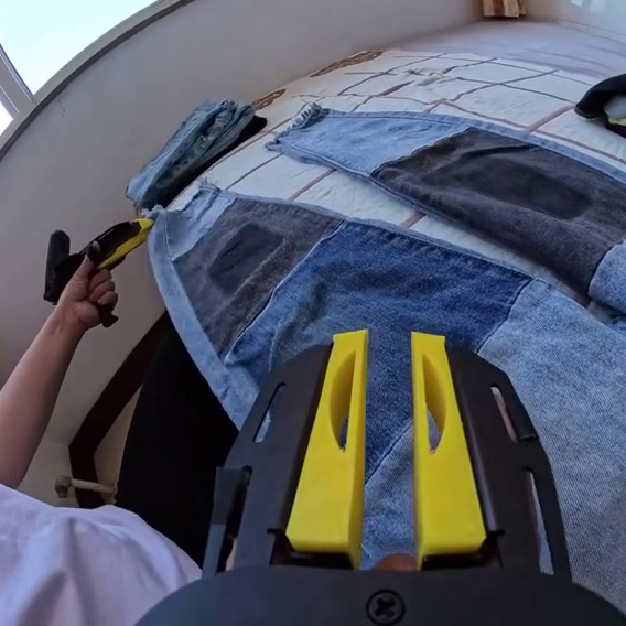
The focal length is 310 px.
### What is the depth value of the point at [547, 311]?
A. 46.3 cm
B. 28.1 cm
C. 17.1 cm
C

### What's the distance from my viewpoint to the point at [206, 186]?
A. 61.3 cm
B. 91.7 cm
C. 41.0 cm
A

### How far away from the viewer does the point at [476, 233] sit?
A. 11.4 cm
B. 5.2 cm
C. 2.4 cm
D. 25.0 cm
D

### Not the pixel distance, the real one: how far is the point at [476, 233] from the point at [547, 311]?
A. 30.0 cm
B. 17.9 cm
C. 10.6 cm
C

